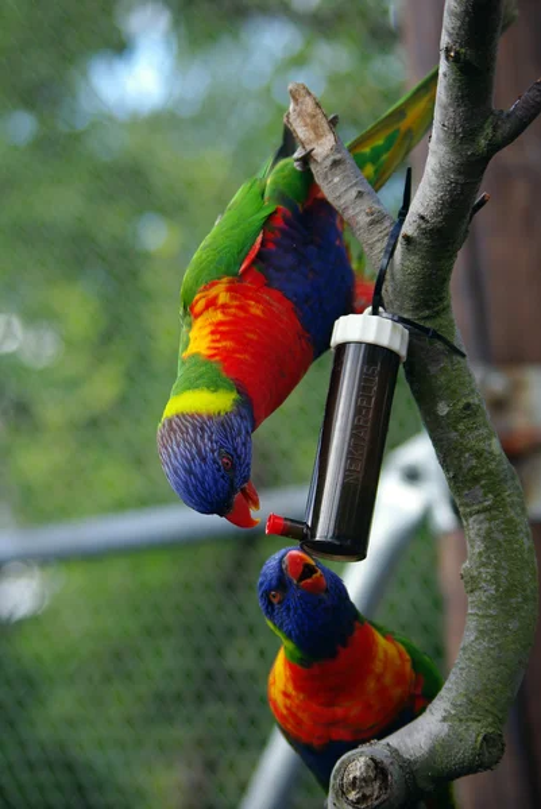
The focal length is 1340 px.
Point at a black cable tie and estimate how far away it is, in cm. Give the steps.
Pixel: (391, 244)
Endpoints: (373, 313), (410, 169)
Size in the image = sqrt((410 - 373)^2 + (313 - 169)^2) = 149 px
Physical size: about 7.1 cm
Distance from the camera = focal length * physical size / size in the image = 1340 * 7.1 / 149 = 63.9 cm
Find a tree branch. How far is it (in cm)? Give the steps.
Pixel: (337, 173)
Endpoints: (289, 85), (382, 254)
Size in the image = sqrt((382 - 289)^2 + (254 - 85)^2) = 193 px
Physical size: about 9.5 cm
Distance from the camera = focal length * physical size / size in the image = 1340 * 9.5 / 193 = 66.0 cm
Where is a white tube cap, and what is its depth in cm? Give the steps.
Pixel: (371, 332)
Endpoints: (335, 325), (408, 339)
Size in the image = sqrt((408 - 335)^2 + (339 - 325)^2) = 74 px
Physical size: about 3.4 cm
Distance from the camera = focal length * physical size / size in the image = 1340 * 3.4 / 74 = 61.6 cm
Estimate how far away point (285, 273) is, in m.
0.879
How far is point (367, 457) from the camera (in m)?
0.614
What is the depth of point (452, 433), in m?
0.634
